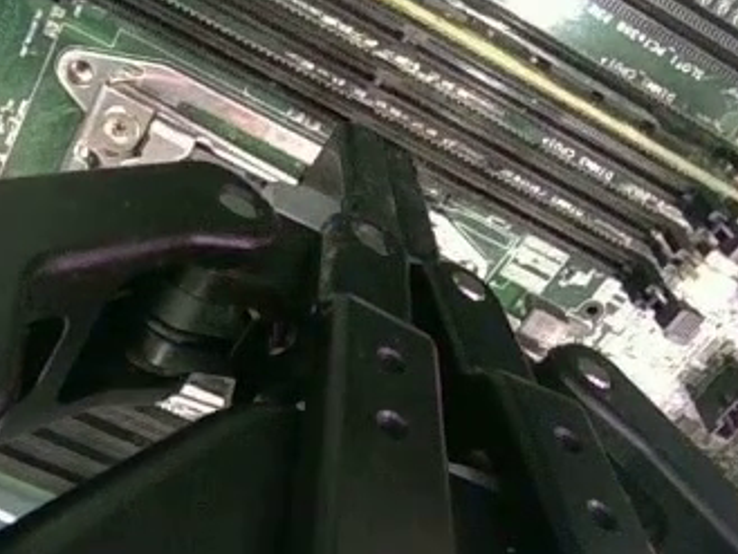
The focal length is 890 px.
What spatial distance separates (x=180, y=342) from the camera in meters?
0.107

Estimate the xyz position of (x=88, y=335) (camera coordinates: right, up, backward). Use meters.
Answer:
(-0.033, -0.007, -0.103)

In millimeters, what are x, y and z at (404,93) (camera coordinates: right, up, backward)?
(7, 38, -183)

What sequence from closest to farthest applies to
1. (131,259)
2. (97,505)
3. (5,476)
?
(97,505) → (131,259) → (5,476)

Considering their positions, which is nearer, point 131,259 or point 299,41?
point 131,259

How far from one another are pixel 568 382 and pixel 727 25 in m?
0.092

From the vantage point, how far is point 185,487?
7.4cm

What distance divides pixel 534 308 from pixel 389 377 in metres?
0.123

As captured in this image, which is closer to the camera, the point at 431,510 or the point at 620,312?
the point at 431,510

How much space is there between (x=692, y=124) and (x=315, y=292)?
0.115 metres

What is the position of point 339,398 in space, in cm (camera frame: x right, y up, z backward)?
(-0.3, -1.1, -8.4)

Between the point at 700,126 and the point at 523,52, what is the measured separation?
42 millimetres

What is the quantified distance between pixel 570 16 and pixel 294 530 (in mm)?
136

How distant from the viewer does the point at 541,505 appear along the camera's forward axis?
3.37 inches

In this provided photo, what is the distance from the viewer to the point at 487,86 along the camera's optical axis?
0.600 ft

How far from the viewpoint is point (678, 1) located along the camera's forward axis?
0.167 metres

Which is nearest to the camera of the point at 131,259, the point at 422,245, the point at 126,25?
the point at 131,259

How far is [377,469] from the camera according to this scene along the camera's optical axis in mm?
77

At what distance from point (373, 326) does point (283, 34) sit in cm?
9.6

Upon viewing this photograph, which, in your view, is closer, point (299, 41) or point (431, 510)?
point (431, 510)

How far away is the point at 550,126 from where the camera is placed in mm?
187

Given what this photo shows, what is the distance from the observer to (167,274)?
0.103 metres

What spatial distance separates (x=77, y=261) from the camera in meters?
0.087
